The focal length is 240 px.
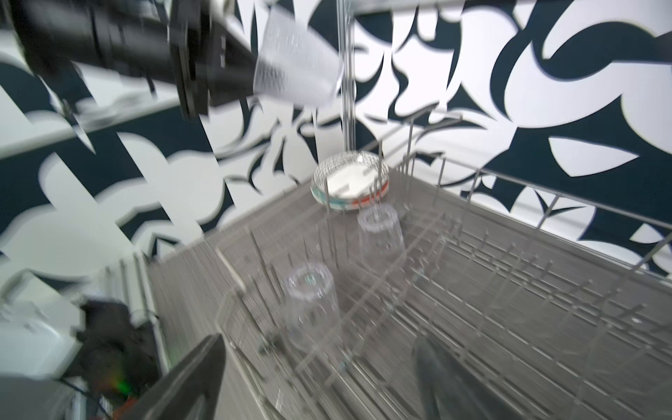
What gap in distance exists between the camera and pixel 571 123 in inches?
16.99

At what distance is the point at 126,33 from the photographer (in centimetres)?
20.3

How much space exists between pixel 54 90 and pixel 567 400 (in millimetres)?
892

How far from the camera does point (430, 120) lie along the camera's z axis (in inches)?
24.88

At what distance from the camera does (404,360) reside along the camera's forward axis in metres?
0.35

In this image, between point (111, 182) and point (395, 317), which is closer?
point (395, 317)

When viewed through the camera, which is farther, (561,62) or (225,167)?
(225,167)

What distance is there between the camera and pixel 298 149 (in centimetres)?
77.5

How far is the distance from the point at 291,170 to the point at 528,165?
2.044 ft

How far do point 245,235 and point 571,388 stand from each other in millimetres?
629

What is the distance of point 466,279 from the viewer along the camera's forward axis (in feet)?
1.43

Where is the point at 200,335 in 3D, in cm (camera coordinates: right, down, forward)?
(-22.5, 21.0, 43.0)

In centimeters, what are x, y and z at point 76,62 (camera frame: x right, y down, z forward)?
(-21.2, -12.0, 20.2)

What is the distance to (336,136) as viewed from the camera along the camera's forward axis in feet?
2.81

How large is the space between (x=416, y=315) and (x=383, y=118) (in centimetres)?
56.1

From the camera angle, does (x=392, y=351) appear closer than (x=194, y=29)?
No

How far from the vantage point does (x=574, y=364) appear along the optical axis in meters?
0.32
